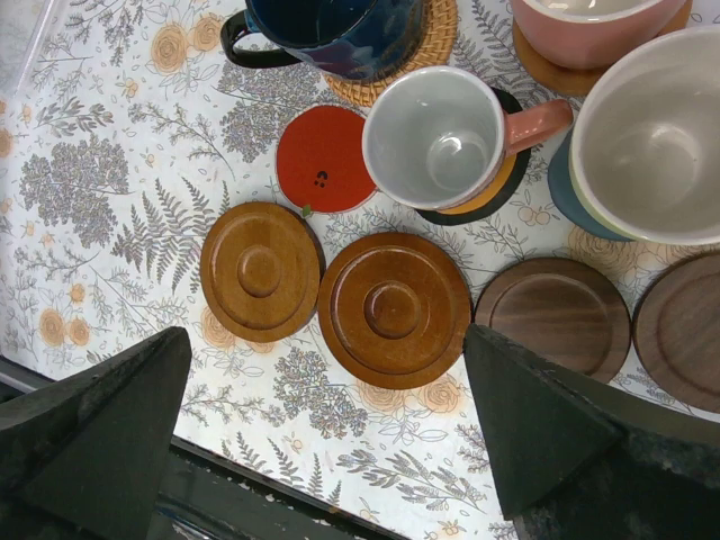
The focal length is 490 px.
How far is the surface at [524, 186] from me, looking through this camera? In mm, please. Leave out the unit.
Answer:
311
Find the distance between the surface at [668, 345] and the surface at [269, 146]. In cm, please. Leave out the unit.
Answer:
29.5
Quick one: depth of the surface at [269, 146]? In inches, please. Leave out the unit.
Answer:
14.7
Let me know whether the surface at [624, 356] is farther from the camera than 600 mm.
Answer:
no
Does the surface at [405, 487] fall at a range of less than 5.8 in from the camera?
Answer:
no
